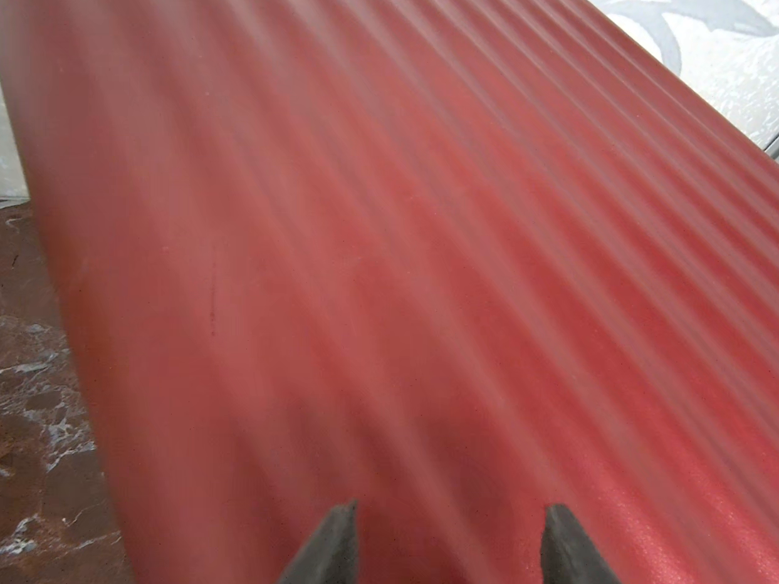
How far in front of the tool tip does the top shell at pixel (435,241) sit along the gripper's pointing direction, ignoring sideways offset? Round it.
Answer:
The remaining forward travel before the fingers are even with the top shell at pixel (435,241) is 8 cm.
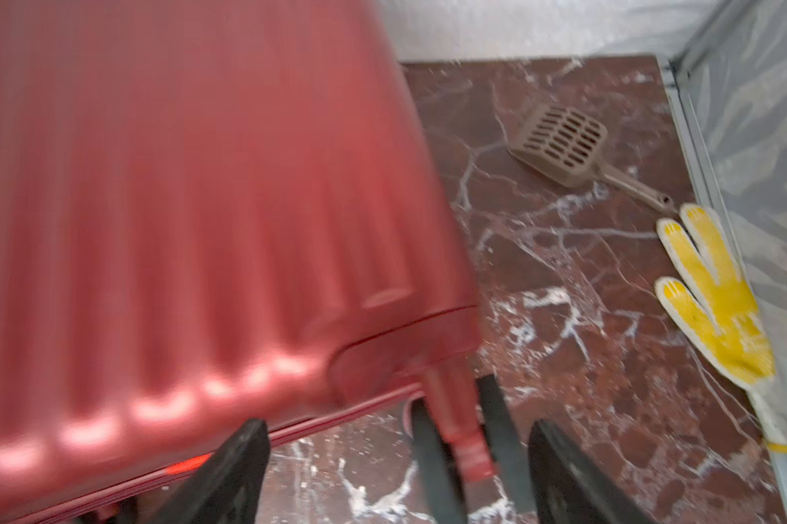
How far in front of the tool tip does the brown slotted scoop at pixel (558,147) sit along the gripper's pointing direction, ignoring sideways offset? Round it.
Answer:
The remaining forward travel before the fingers are even with the brown slotted scoop at pixel (558,147) is 36 cm.
